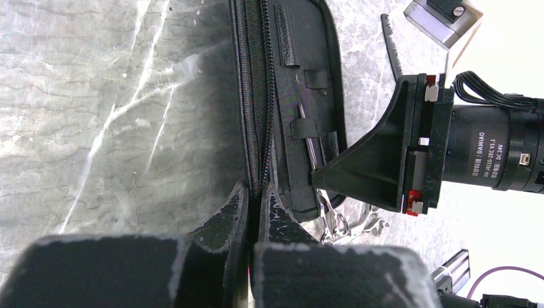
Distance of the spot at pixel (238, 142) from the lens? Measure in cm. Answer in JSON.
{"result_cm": 21.8}
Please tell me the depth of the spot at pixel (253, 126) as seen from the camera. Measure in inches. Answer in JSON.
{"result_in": 5.9}
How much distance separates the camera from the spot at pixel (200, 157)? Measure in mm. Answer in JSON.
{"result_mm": 195}
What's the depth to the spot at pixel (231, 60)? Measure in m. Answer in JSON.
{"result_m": 0.218}
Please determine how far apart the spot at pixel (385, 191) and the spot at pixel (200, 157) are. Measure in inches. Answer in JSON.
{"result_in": 5.8}
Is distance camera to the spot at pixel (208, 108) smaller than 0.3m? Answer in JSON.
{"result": true}
